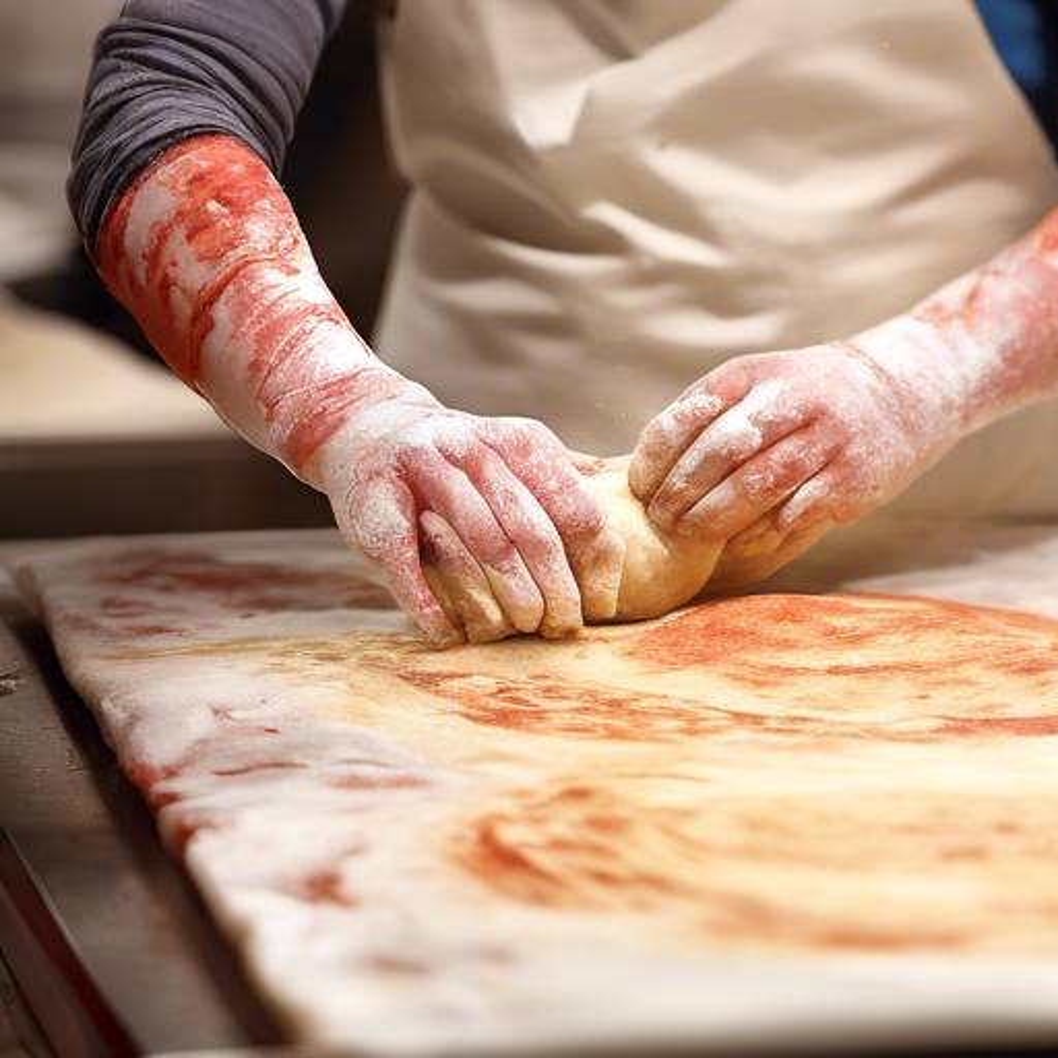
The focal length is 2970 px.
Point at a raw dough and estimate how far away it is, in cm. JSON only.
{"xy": [649, 552], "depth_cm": 152.0}
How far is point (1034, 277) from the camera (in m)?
1.605
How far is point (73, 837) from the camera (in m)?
1.304
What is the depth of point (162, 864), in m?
1.282
